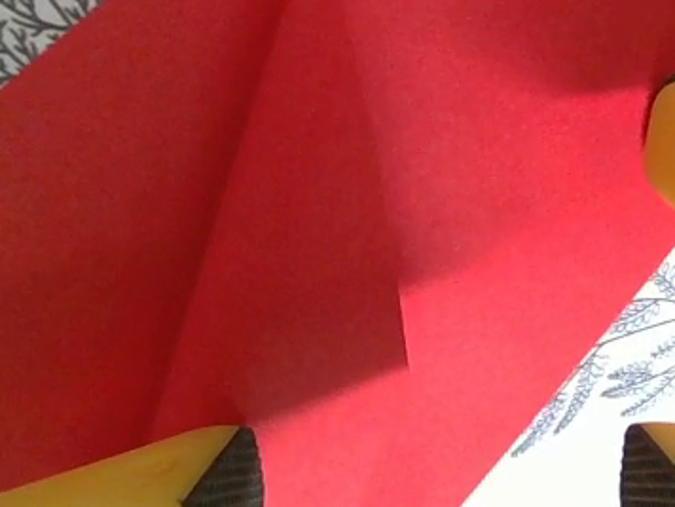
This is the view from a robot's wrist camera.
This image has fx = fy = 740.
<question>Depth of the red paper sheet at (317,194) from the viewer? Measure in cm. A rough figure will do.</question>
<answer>10 cm.</answer>
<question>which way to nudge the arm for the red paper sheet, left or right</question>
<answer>Left.</answer>
